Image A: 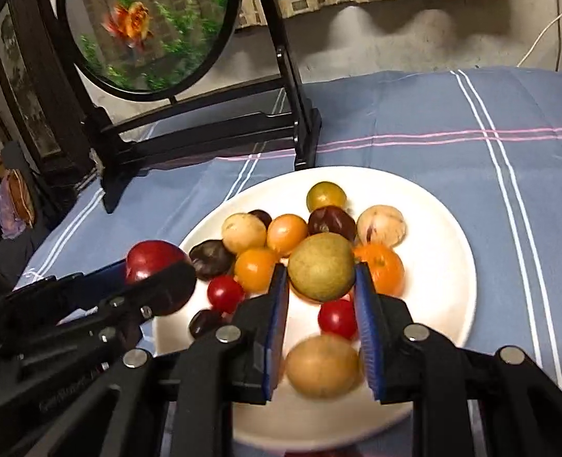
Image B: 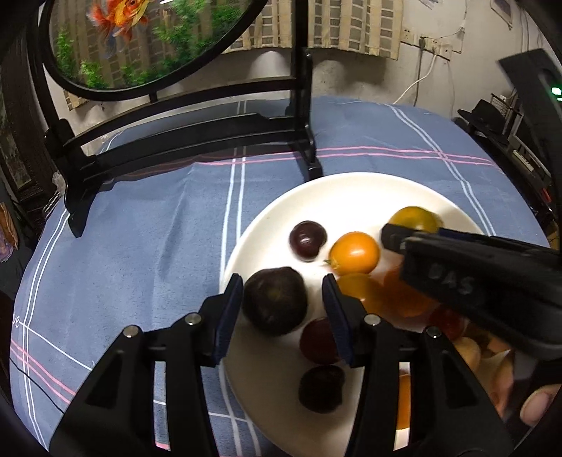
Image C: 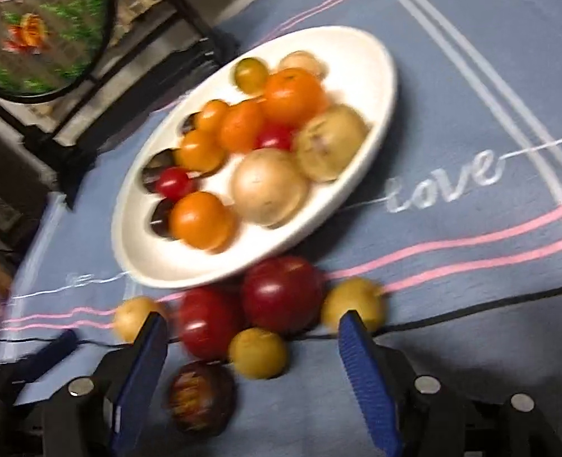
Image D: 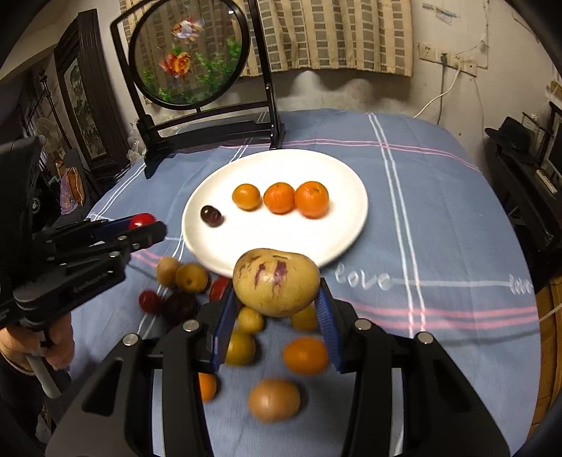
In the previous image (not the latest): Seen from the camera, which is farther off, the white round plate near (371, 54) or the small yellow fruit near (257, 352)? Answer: the white round plate
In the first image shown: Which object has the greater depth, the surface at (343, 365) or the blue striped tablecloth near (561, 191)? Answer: the blue striped tablecloth near (561, 191)
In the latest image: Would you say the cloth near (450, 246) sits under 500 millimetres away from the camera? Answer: yes
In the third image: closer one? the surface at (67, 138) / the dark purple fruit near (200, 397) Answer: the dark purple fruit near (200, 397)
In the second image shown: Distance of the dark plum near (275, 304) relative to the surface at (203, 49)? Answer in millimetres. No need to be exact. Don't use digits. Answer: two hundred forty-one millimetres
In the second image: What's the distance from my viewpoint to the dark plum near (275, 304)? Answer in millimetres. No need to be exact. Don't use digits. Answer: one hundred twenty-two millimetres
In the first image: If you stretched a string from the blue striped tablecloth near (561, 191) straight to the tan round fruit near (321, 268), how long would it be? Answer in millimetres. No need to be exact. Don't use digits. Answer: two hundred sixty millimetres
